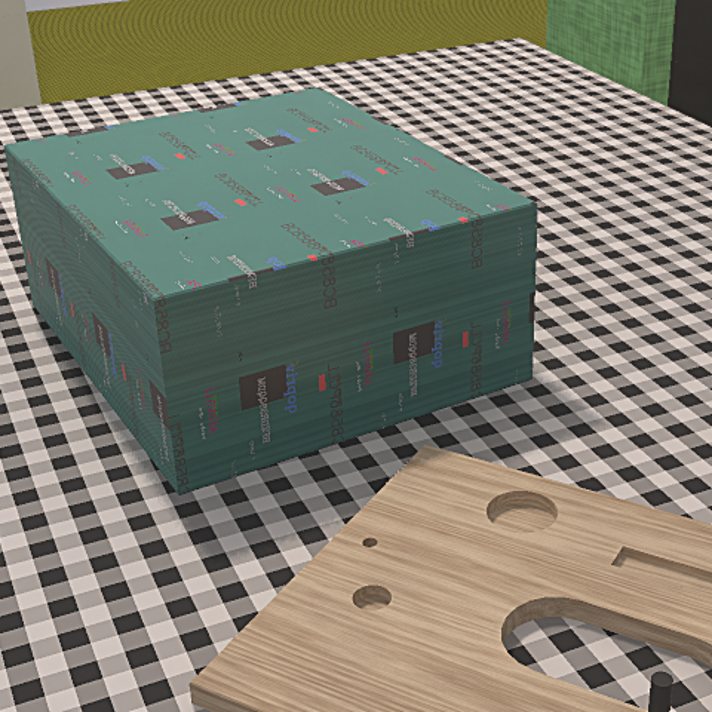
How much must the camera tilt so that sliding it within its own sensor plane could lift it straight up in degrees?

29

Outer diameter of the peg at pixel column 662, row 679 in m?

0.006

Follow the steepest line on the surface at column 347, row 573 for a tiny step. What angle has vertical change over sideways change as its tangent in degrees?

0

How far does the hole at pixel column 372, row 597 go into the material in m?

0.005

